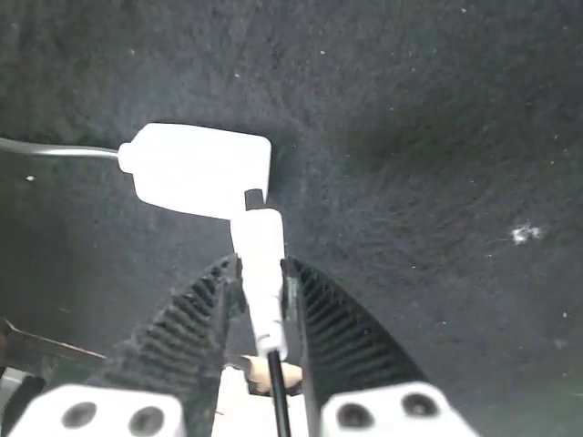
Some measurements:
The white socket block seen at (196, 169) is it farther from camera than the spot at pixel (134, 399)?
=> Yes
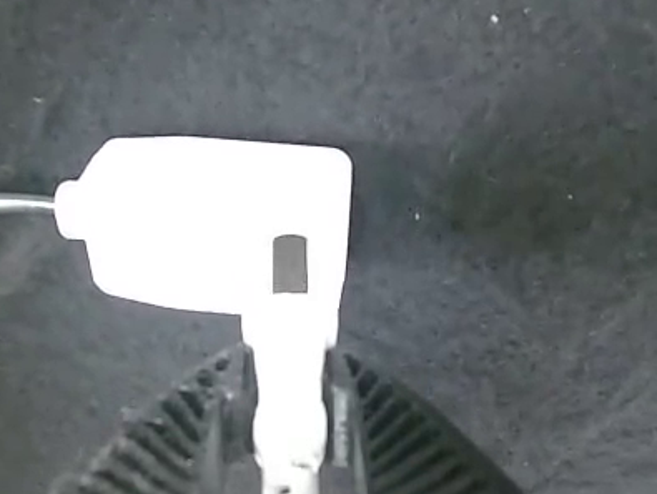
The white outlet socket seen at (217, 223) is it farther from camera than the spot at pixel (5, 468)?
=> No
